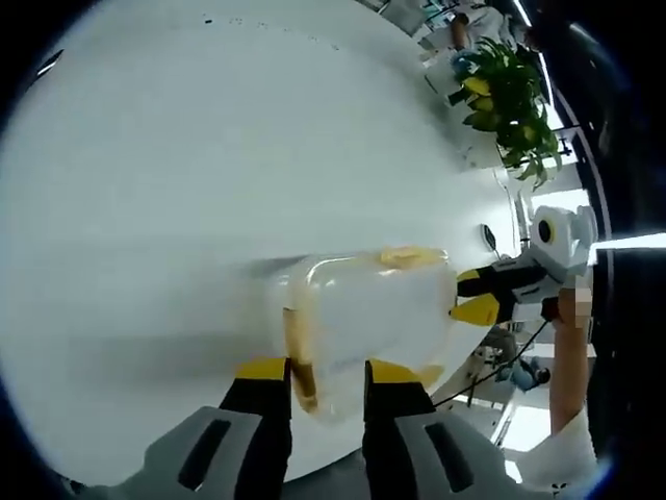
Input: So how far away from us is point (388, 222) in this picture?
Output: approximately 24.1 centimetres
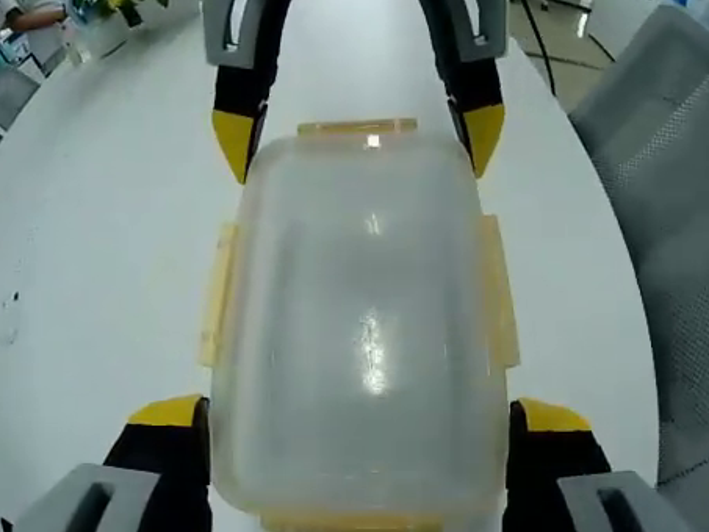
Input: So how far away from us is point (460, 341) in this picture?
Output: approximately 13.7 centimetres
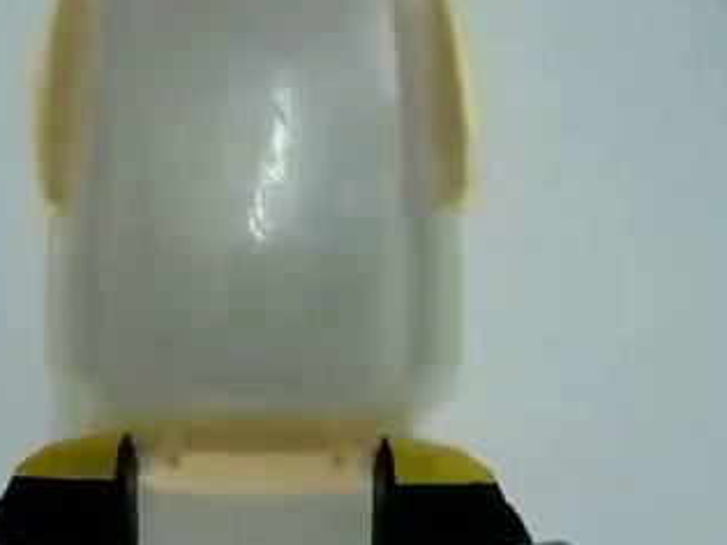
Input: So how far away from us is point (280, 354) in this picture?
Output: approximately 12.3 centimetres
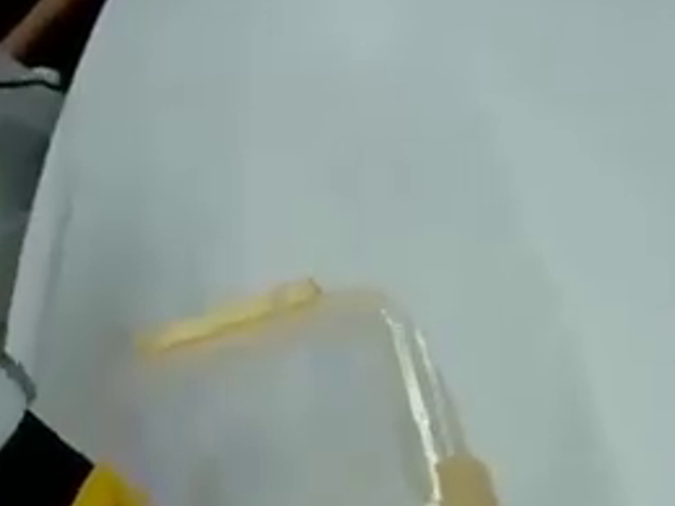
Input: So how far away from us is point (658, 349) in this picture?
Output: approximately 18.5 centimetres
